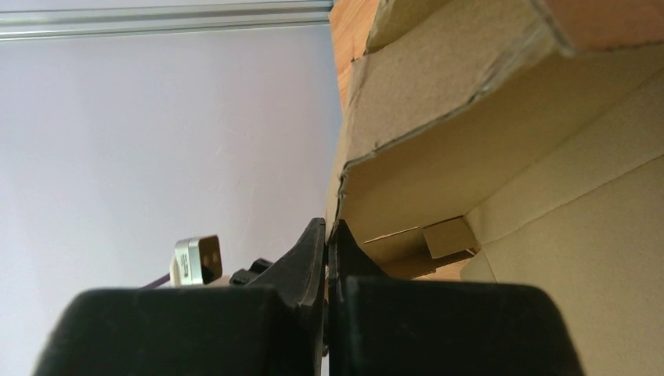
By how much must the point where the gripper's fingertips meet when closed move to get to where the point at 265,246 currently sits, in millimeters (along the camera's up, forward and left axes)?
(-93, 469, 111)

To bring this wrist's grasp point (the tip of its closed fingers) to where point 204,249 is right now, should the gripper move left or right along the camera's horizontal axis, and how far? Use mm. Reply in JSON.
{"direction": "left", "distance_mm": 109}

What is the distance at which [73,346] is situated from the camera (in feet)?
0.101

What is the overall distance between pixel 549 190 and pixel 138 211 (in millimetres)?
586

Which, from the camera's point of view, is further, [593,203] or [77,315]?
[593,203]

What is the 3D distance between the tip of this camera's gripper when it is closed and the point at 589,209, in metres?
0.155

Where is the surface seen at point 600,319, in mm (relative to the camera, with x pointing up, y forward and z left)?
(-75, 186, -152)

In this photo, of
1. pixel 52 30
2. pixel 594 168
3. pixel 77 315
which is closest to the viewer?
pixel 77 315

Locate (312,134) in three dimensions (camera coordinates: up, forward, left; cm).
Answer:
(9.5, 61.8, 3.0)

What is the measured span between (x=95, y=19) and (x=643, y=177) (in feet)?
2.201

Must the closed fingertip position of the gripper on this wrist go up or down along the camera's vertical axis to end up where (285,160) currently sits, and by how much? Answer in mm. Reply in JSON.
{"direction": "up", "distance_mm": 64}

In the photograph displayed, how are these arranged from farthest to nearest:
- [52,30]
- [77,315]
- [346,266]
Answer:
[52,30] → [346,266] → [77,315]

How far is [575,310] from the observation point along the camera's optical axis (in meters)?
0.200

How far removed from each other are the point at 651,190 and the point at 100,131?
659 millimetres

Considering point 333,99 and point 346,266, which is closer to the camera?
point 346,266

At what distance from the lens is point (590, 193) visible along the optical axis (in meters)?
0.183

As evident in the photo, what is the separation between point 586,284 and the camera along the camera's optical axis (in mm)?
191

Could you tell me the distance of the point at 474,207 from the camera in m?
0.260

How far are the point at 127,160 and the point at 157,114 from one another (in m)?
0.091

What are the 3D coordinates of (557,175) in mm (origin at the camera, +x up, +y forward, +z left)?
(6, 196, -135)

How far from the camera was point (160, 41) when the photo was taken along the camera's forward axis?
1.808 feet

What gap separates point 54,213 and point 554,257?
675 millimetres

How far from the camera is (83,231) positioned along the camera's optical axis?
55.2cm

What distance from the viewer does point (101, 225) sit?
1.829 feet

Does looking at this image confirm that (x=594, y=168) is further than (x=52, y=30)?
No

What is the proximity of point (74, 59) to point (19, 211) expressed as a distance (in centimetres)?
25.6

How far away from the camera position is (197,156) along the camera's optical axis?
58.0cm
